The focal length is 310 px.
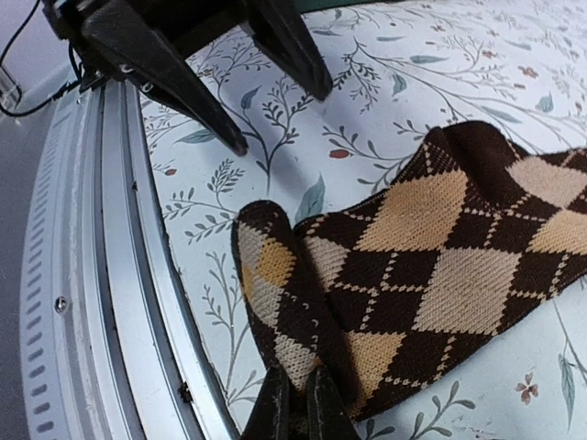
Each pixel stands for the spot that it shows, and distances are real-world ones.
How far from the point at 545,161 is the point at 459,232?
6.8cm

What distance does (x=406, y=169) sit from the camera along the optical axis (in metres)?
0.127

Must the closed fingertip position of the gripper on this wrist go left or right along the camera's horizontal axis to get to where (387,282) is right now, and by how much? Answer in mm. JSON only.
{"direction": "right", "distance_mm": 33}

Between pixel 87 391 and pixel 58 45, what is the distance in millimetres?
649

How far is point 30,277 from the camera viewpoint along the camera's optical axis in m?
0.162

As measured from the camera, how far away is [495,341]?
0.314 ft

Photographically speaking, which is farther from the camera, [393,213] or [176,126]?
[176,126]

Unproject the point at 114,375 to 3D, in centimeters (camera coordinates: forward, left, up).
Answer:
(11.9, 8.6, -7.5)

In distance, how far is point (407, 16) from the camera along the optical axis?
9.73 inches

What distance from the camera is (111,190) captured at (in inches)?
7.47

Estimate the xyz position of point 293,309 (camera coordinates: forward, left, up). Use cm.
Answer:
(8.9, 0.1, -2.7)

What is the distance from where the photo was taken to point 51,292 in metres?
0.150

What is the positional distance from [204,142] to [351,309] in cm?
14.2

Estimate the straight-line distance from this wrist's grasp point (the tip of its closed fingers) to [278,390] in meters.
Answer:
0.020

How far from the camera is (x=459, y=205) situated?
11.5 cm

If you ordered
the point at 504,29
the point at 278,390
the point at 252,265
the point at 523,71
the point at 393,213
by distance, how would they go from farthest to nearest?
1. the point at 504,29
2. the point at 523,71
3. the point at 393,213
4. the point at 252,265
5. the point at 278,390

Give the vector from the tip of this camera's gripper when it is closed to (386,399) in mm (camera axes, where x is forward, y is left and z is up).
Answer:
(-4, -29, -8)

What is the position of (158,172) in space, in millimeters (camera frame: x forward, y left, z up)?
(187, 88, 29)

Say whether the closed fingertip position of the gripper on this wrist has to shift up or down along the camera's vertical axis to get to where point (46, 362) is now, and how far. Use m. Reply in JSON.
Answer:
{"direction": "down", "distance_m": 0.029}

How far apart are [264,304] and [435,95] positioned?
166mm

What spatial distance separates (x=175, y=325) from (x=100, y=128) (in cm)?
21.8

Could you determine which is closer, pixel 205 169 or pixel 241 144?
pixel 241 144

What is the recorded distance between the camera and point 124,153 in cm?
21.1

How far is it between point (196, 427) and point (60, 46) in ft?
2.262

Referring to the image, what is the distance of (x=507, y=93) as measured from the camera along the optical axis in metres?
0.165

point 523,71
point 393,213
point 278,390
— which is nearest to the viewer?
point 278,390
